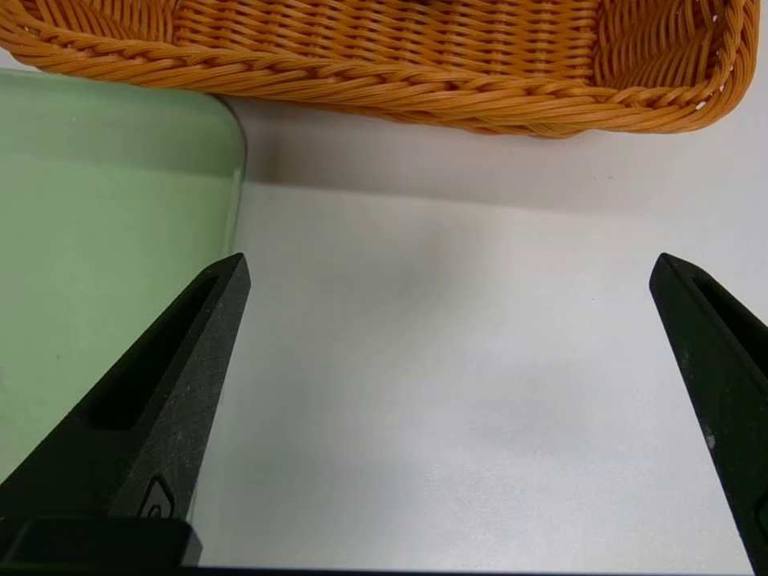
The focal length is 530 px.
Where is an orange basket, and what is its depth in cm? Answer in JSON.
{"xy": [383, 81], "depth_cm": 19.6}
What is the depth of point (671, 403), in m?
0.266
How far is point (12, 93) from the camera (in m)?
0.280
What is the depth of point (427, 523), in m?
0.254
